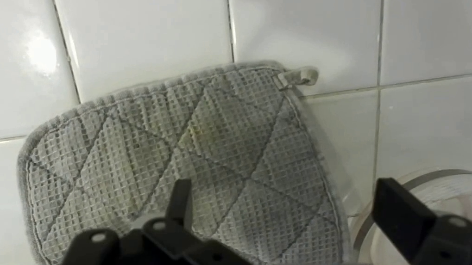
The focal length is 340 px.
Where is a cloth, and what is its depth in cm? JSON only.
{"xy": [210, 151], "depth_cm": 20.6}
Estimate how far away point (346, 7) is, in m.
0.240
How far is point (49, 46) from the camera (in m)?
0.224
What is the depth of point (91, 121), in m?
0.207
